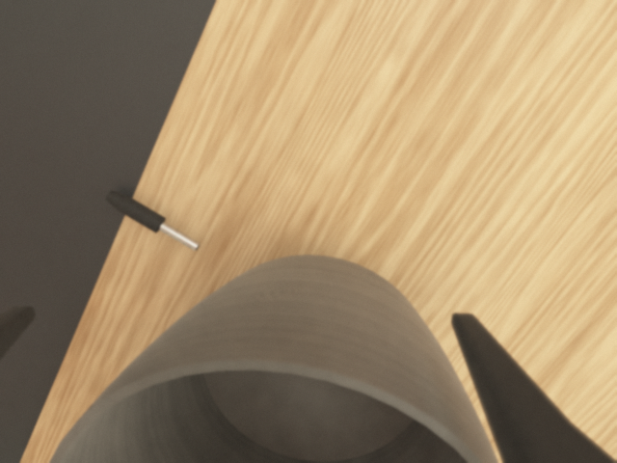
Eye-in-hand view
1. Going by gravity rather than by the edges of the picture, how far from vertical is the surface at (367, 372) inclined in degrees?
1°
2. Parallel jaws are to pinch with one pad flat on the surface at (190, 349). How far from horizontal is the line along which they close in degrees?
1°
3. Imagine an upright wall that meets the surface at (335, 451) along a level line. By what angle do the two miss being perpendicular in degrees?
0°
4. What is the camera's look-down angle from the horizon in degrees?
71°
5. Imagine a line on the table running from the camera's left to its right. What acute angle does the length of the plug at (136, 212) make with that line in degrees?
30°
